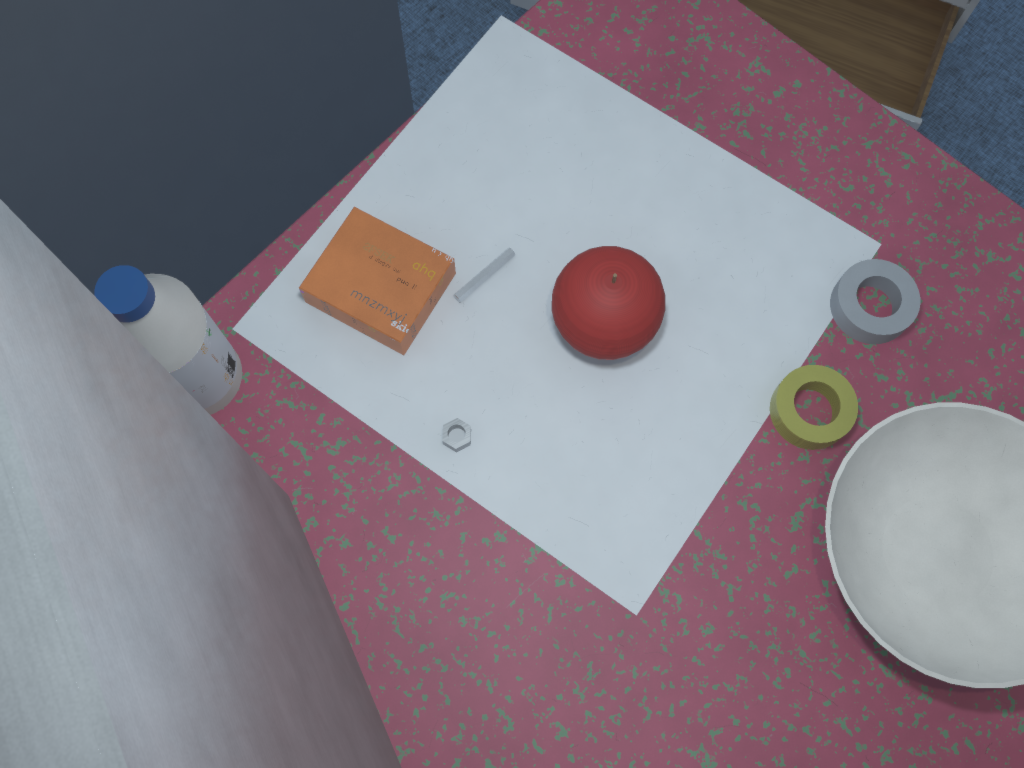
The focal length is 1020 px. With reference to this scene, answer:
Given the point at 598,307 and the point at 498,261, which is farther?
the point at 498,261

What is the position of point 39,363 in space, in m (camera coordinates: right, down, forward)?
(-0.123, -0.005, 0.265)

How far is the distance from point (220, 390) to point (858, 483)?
43.3 cm

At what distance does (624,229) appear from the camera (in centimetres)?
76.1

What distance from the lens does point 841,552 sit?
0.661 meters

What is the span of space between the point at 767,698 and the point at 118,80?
831 mm

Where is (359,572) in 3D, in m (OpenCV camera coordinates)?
(-0.102, 0.126, 0.681)

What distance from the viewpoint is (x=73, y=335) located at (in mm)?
312

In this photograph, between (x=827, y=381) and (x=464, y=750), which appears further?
(x=827, y=381)

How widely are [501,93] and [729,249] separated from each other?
8.49 inches

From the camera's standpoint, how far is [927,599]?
67.4 cm

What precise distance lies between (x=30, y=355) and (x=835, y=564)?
0.507 meters

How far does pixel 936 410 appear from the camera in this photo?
667 millimetres

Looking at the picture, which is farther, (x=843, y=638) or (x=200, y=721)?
(x=843, y=638)

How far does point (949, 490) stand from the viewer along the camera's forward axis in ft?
2.282

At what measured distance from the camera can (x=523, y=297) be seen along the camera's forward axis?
74.3cm

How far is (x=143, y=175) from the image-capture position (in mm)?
1145
